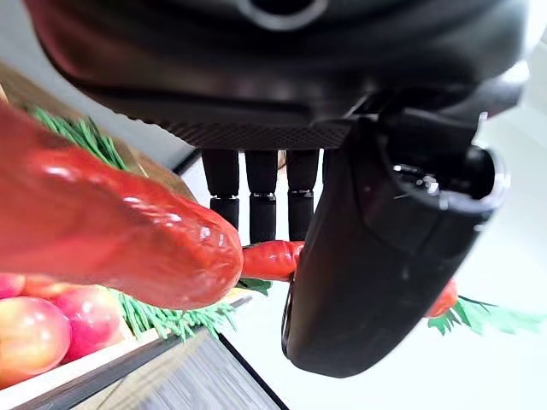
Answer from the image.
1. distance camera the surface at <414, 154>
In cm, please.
6
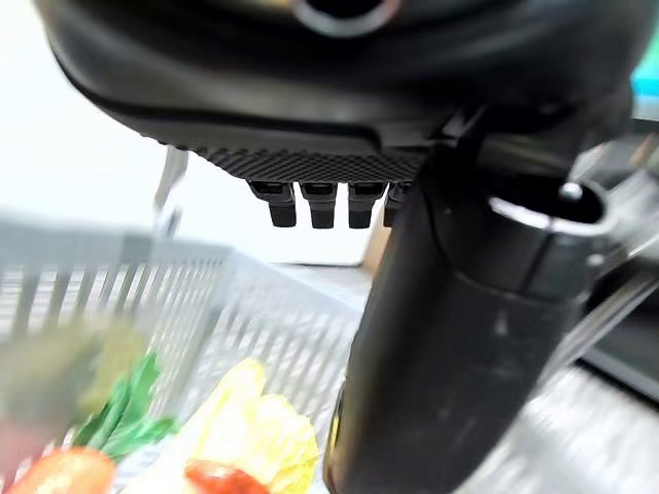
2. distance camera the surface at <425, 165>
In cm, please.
6
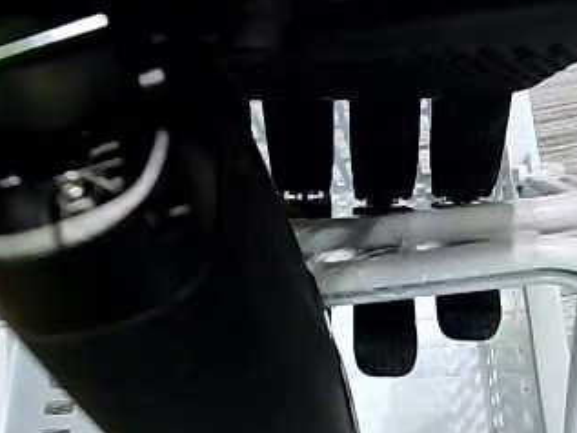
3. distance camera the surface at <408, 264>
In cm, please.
9
